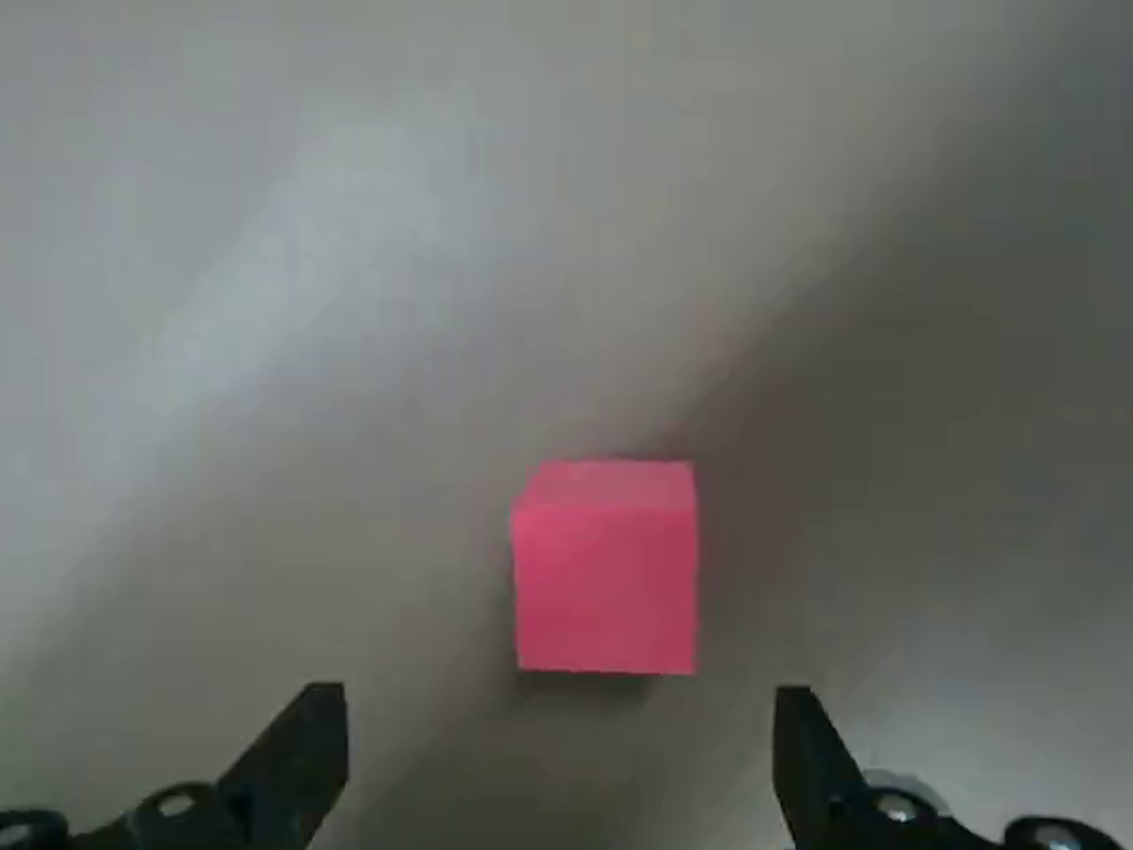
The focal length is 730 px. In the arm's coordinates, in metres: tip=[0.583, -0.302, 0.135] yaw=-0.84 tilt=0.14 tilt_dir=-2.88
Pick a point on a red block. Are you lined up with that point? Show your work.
Red block: at (606, 554)
Where the gripper would land: (596, 562)
Error right in the picture ≈ 0.003 m
Error up in the picture ≈ 0.002 m
Picture right, in the arm's axes = (cos(yaw), sin(yaw)) = (cos(-0.84), sin(-0.84)) = (0.667, -0.745)
Picture up, in the arm's axes = (-sin(yaw), cos(yaw)) = (0.745, 0.667)
Move = error right × picture right + error up × picture up = 0.003 × (0.667, -0.745) + 0.002 × (0.745, 0.667) = (0.003, -0.001) m
New position = tip + move = (0.583, -0.302) + (0.003, -0.001) = (0.586, -0.303) m
Distance to move = √(0.003² + (-0.001)²) = 0.003 m
Lined up (within 0.02 m)? 0.003 < 0.02, so yes
